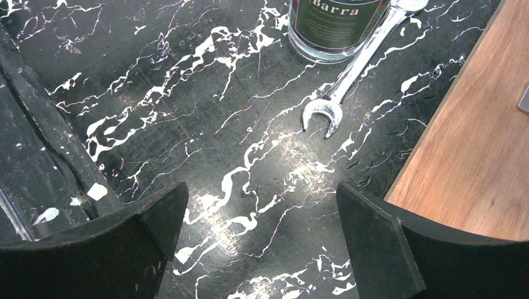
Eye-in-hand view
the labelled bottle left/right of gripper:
right
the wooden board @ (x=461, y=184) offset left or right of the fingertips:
right: 21cm
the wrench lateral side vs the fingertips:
right
